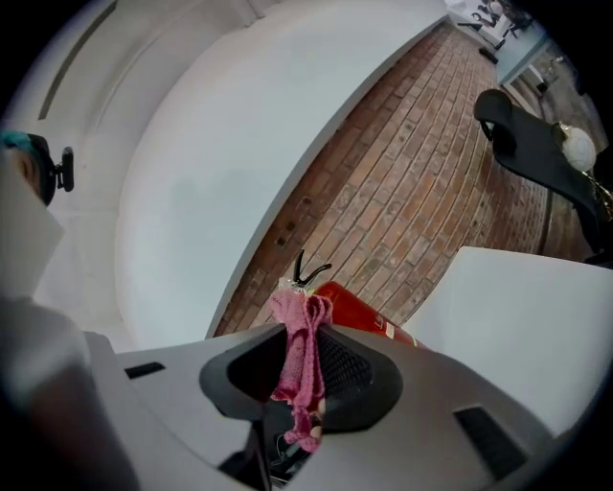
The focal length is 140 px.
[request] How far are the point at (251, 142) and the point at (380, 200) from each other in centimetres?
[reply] 52.8 centimeters
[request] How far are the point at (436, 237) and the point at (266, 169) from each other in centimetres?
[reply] 68.0 centimeters
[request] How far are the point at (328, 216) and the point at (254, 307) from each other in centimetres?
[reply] 54.7 centimeters
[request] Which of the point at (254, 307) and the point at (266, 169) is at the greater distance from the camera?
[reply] the point at (254, 307)
